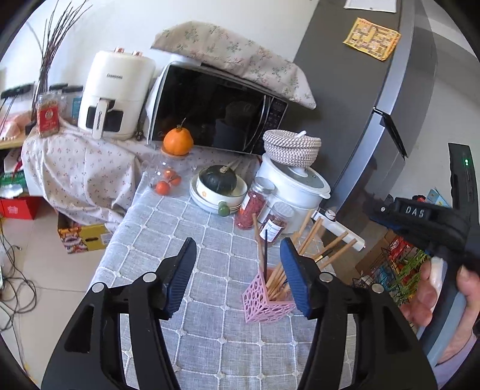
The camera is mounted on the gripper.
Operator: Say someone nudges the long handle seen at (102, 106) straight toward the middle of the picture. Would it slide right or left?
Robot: right
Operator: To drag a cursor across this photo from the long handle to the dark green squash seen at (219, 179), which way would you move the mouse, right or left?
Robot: right
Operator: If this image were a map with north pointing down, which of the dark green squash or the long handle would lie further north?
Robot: the dark green squash
